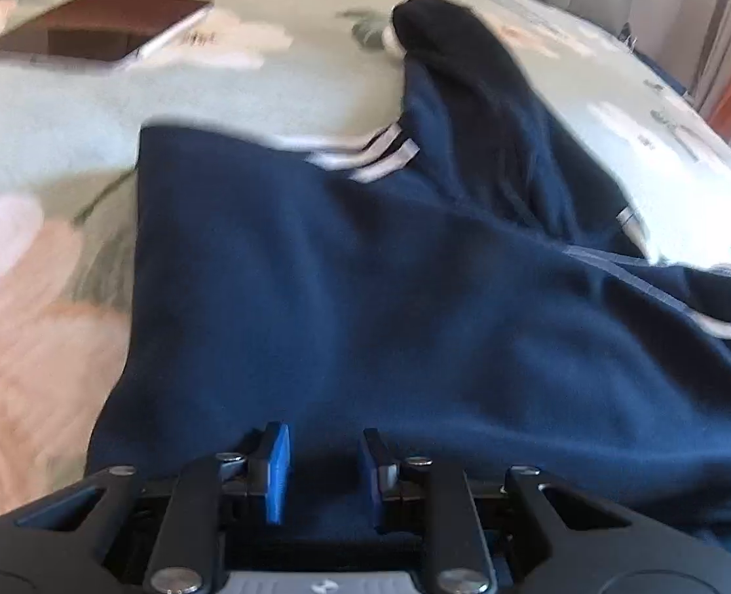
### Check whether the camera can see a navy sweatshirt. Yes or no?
yes

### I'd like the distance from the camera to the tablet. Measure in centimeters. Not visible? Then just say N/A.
Somewhere near 39 cm.

